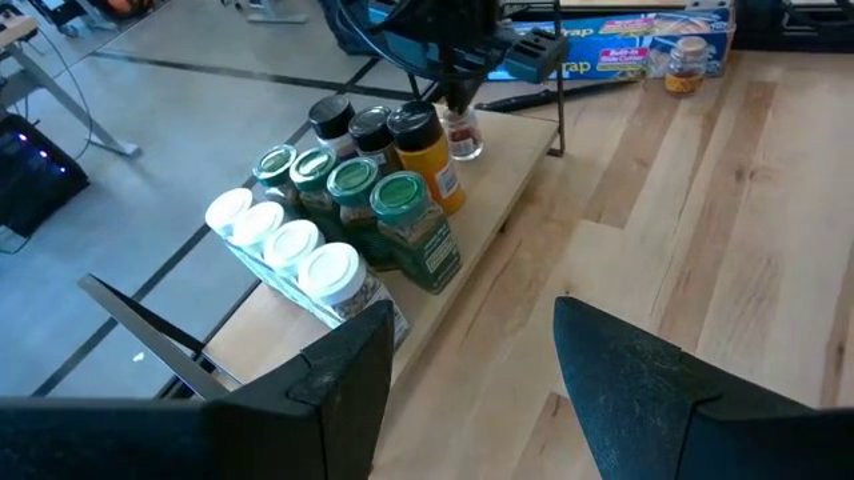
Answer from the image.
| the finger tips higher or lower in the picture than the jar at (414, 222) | Lower. |
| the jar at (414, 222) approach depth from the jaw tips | 8 inches. |
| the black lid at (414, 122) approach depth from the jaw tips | 11 inches. |
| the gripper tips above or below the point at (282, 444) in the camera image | Above. |
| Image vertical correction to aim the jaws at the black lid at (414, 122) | Up. |
